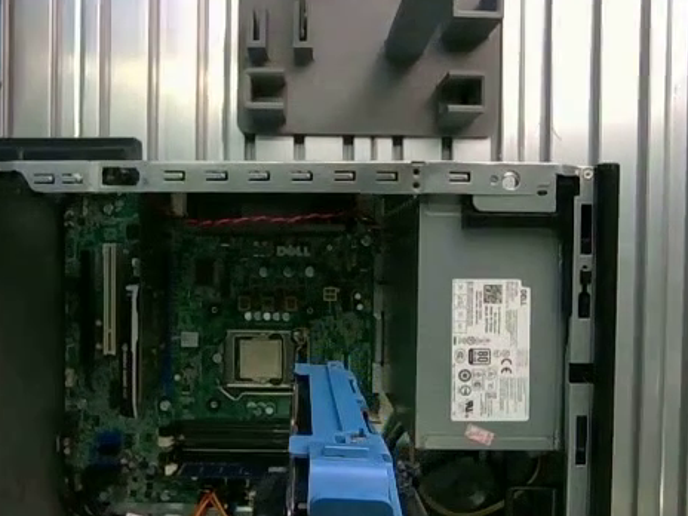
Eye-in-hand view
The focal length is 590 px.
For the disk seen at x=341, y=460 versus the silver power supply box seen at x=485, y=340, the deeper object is the silver power supply box.
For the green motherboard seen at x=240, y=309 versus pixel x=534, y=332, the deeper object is the green motherboard seen at x=240, y=309.
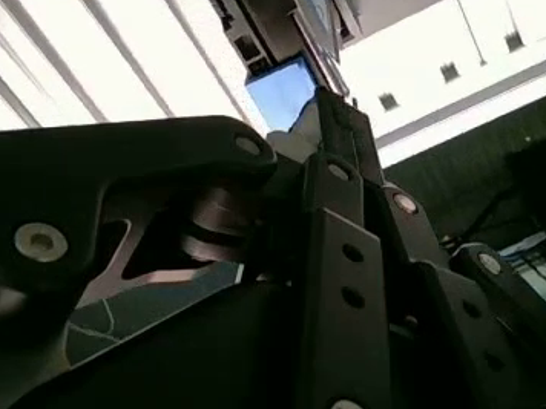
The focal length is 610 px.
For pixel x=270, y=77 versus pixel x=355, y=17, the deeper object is pixel x=355, y=17.
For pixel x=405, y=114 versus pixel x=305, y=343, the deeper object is pixel x=405, y=114.
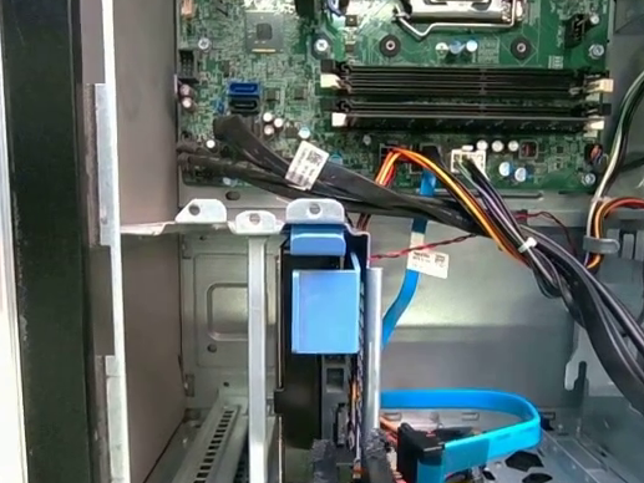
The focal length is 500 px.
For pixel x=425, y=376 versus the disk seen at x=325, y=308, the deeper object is pixel x=425, y=376.
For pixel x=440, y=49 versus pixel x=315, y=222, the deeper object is pixel x=440, y=49.
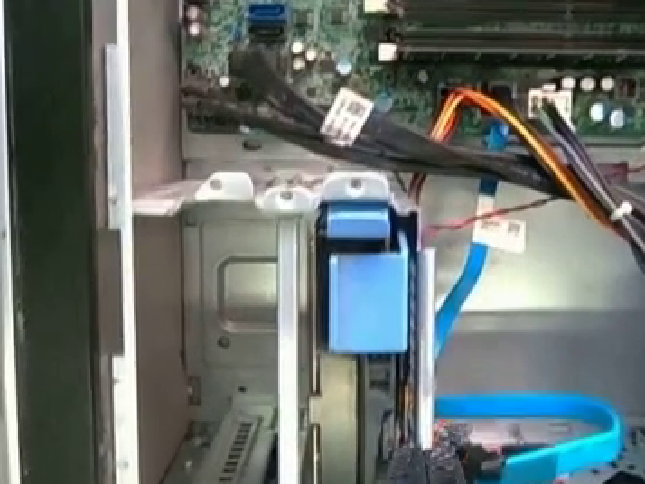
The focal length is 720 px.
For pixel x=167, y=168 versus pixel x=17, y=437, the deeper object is pixel x=167, y=168.
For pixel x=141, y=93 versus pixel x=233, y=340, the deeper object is pixel x=233, y=340.
